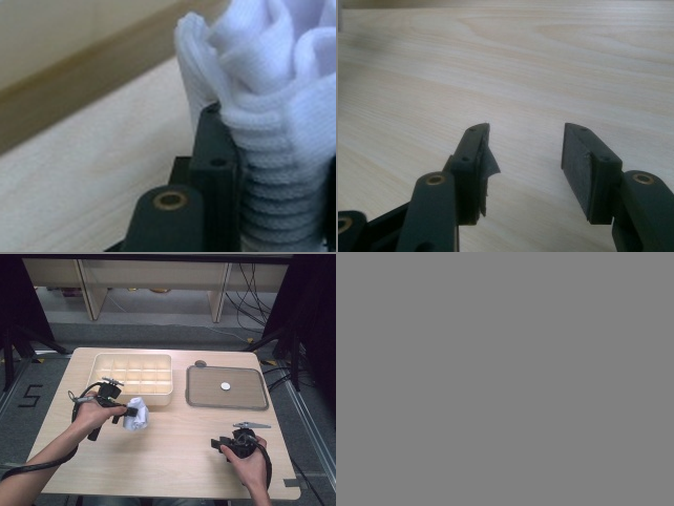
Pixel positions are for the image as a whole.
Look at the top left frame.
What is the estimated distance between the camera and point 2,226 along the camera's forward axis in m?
0.189

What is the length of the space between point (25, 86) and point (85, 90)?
0.085 feet

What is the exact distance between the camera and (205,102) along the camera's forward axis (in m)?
0.104

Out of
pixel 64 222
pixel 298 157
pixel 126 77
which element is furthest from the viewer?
pixel 126 77

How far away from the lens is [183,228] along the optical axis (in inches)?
2.54

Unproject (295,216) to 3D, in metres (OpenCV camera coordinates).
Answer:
(0.027, 0.019, 0.085)

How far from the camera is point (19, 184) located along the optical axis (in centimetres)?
19.4

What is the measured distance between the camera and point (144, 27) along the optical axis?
222 millimetres

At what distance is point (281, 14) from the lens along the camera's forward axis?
3.37 inches

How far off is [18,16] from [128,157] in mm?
83

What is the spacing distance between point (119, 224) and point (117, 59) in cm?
8.0

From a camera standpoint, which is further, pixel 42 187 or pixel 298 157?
pixel 42 187

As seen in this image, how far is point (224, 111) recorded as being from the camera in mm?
87

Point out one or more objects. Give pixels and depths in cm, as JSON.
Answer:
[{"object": "rolled white sock", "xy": [293, 77], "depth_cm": 8.2}]

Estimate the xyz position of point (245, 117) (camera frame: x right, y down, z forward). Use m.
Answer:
(0.016, -0.002, 0.082)

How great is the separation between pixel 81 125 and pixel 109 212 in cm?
4.3

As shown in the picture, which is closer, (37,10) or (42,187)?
(37,10)

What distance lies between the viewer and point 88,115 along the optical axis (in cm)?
20.6
